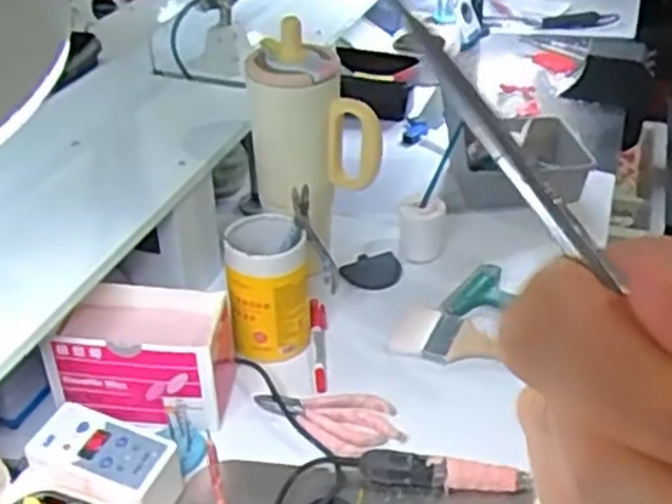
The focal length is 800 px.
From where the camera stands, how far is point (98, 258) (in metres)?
0.744

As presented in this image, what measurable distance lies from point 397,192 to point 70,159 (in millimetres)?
465

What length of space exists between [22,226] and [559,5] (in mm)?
1318

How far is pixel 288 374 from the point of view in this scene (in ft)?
2.759

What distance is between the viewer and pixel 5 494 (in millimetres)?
638

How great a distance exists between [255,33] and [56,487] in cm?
77.9

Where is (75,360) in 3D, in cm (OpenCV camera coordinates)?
(-23.1, 9.6, 71.7)

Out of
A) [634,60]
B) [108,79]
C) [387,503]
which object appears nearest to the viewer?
[387,503]

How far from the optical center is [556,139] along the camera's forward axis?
44.84 inches

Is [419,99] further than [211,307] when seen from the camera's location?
Yes

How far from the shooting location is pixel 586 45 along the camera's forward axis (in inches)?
60.62

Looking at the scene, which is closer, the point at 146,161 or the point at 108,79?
the point at 146,161

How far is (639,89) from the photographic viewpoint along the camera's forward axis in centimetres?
132.1

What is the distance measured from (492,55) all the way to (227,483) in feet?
3.430

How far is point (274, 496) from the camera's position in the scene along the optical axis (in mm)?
712

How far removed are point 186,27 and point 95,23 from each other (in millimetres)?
107

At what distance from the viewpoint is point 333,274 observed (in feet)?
2.789

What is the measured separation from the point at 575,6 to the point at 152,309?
1.283m

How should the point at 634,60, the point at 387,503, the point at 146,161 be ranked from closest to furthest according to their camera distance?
the point at 387,503, the point at 146,161, the point at 634,60

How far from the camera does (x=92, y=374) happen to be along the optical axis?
72.5cm

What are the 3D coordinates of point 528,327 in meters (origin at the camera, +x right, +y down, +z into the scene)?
(0.032, 0.013, 0.132)

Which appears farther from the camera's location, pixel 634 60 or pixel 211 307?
pixel 634 60

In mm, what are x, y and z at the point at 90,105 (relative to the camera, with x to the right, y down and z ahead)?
(-263, -158, 870)
